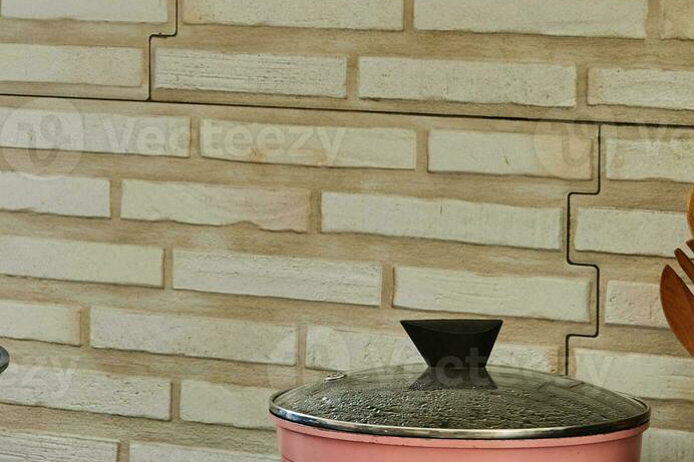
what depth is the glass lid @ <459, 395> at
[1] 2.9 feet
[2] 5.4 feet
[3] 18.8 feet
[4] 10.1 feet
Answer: [2]
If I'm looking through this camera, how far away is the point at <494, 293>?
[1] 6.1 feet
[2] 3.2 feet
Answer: [1]
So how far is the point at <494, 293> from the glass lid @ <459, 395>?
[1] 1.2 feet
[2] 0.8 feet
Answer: [2]
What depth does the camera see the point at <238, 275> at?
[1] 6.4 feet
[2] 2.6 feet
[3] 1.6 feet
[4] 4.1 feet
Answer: [1]
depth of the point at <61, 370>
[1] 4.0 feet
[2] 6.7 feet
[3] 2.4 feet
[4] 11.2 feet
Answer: [2]
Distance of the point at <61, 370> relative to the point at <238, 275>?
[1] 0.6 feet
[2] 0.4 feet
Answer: [1]
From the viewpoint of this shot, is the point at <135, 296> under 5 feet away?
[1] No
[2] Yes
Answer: [1]
